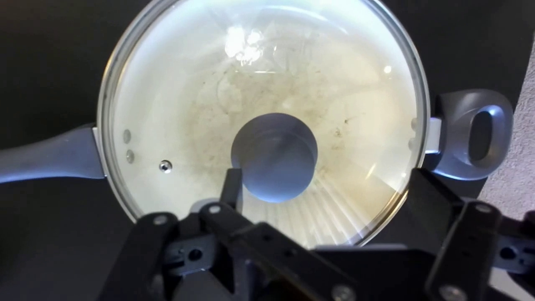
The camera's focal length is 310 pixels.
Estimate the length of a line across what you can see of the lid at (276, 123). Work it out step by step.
True size ≈ 27.0 cm
Opposite edges: (98, 123), (426, 123)
Apparent size = 426 - 98 = 328 px
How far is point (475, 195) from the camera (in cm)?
37.2
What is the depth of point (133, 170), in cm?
27.7
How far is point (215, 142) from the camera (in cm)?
33.2
